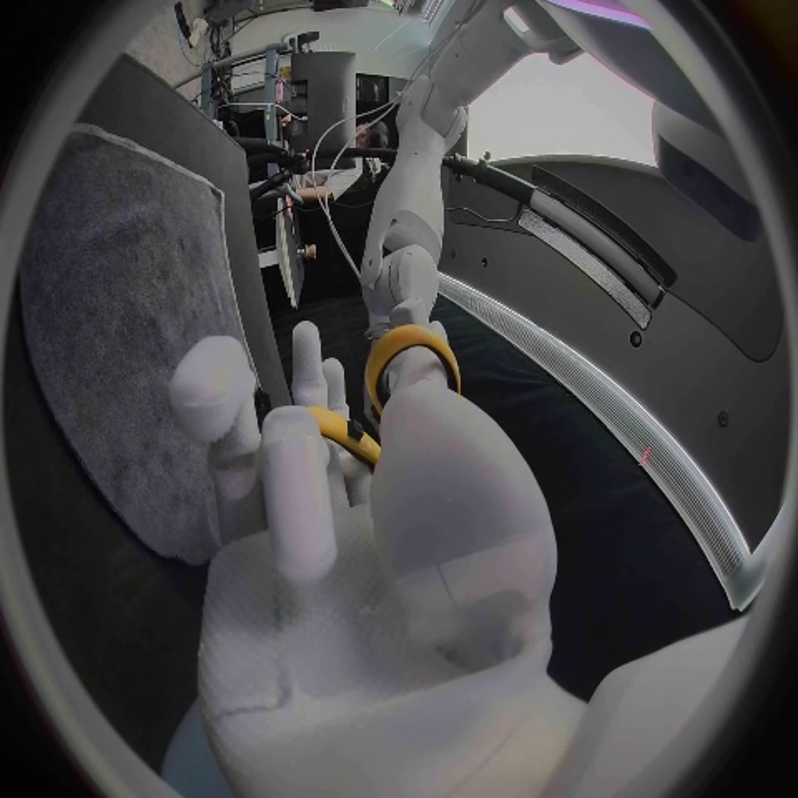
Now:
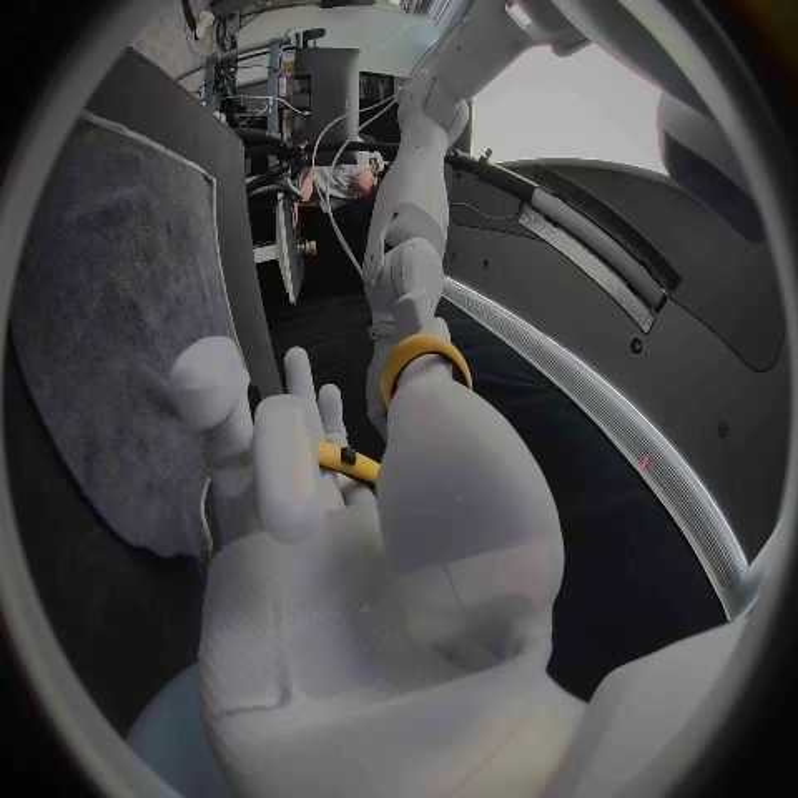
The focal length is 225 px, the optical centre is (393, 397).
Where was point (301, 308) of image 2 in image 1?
[303, 311]
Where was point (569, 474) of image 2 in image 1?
[571, 468]
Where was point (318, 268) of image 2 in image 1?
[318, 271]
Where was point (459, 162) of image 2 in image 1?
[458, 165]
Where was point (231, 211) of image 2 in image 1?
[238, 222]
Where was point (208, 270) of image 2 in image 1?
[219, 282]
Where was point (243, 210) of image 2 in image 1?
[248, 220]
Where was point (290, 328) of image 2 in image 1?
[292, 331]
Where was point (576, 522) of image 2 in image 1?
[579, 515]
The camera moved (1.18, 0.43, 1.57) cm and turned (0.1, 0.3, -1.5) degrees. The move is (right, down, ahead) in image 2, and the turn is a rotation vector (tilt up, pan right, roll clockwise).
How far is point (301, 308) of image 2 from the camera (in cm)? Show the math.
In image 1: (303, 311)
Lens distortion: too large to triangulate
Depth by eye ≈ 222.8 cm
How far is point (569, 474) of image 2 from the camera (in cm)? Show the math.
In image 1: (571, 468)
Lens distortion: too large to triangulate
Depth by eye ≈ 91.6 cm
